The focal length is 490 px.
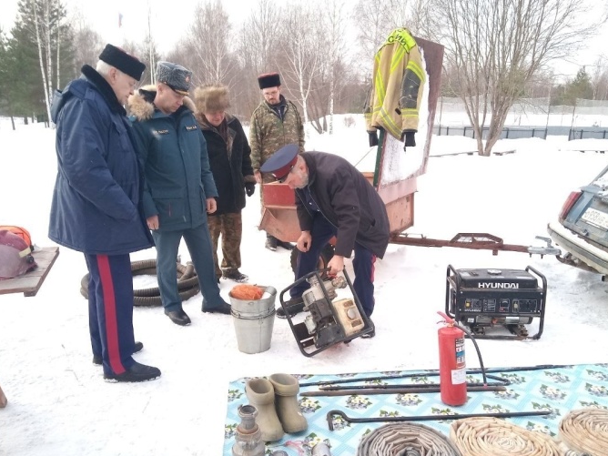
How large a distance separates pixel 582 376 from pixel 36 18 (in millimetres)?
29023

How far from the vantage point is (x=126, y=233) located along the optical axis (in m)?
3.00

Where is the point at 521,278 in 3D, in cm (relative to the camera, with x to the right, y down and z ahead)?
(168, 39, 371)

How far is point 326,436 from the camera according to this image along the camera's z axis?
259 cm

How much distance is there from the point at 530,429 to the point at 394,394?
2.55 feet

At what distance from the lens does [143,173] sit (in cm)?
336

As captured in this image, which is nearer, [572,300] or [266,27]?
[572,300]

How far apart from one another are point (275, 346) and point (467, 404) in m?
1.46

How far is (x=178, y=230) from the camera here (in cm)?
390

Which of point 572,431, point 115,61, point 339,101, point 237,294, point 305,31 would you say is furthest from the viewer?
point 339,101

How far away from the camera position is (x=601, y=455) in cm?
226

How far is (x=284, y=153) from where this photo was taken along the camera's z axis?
11.0ft

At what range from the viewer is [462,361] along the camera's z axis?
2766 mm

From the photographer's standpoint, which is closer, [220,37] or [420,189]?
[420,189]

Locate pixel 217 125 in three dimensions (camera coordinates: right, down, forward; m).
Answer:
(-0.81, -0.97, 4.66)

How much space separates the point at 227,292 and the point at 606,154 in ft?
44.8

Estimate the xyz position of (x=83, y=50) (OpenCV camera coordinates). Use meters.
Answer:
(-17.09, -13.73, 38.65)

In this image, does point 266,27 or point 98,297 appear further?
point 266,27

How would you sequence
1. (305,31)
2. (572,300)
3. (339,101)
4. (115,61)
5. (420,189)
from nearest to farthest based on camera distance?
1. (115,61)
2. (572,300)
3. (420,189)
4. (305,31)
5. (339,101)

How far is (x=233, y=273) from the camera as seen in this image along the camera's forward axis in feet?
16.6

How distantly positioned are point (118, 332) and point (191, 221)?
109 centimetres

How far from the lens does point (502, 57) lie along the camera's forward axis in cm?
1514

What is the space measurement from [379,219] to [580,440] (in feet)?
6.21
